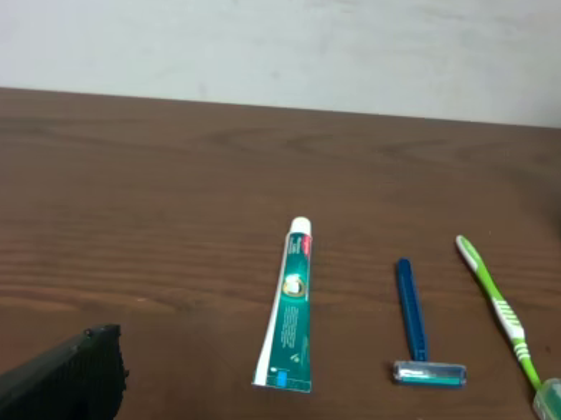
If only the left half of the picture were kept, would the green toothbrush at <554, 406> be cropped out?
yes

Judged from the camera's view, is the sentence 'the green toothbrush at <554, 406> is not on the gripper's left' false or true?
true

